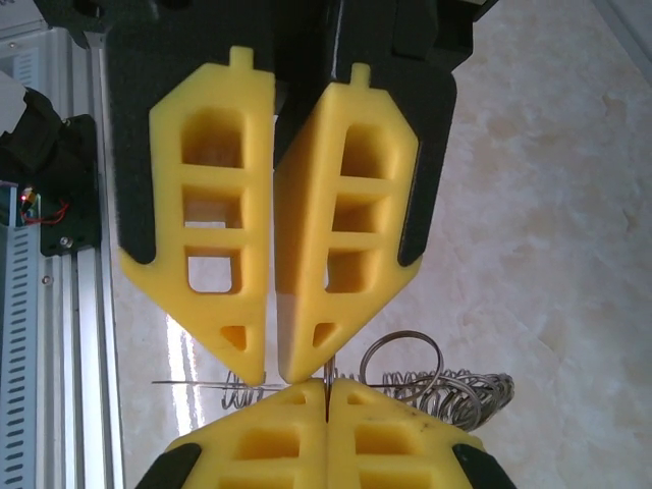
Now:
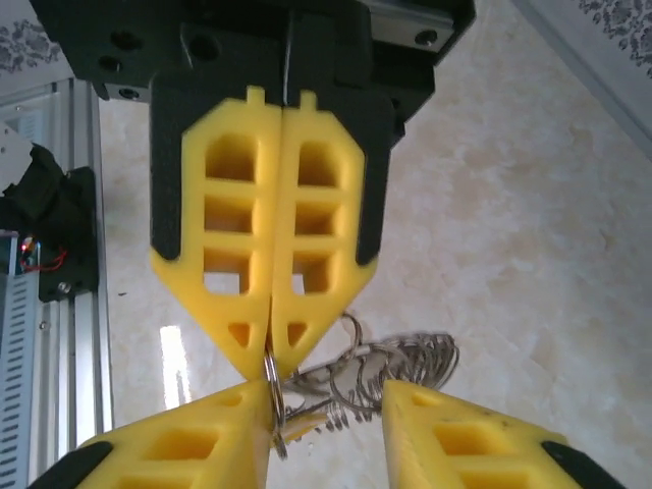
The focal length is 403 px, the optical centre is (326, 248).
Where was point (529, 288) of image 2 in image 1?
[543, 267]
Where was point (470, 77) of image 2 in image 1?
[500, 35]
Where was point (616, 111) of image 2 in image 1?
out of view
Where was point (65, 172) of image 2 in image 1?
[64, 120]
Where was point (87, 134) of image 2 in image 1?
[86, 79]
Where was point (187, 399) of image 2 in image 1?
[193, 366]
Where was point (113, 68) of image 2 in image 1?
moved
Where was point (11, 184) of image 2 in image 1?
[5, 133]
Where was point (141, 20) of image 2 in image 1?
moved
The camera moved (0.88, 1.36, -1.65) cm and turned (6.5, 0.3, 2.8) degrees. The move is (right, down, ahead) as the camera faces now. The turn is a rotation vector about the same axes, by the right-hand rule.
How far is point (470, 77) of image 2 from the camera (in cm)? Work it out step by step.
Same point in image 1: (500, 35)
Lens distortion: small
With the camera's turn undone = (500, 35) rotated by (-6.5, -0.3, -2.8) degrees = (480, 83)
Shift in x = 480 − 470 = 10 px
Pixels from centre = 480 − 326 = 154 px
Depth = (focal length × move right − pixels from centre × move ahead) ÷ shift = (403 × 0.88 − 154 × (-1.65)) ÷ 10 = (354.64 − (-254.1)) ÷ 10 = 608.74 ÷ 10 = 60.9 cm
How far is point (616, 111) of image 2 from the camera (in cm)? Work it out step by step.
Same point in image 1: out of view, so can't triangulate
Depth by eye ≈ 54.9 cm
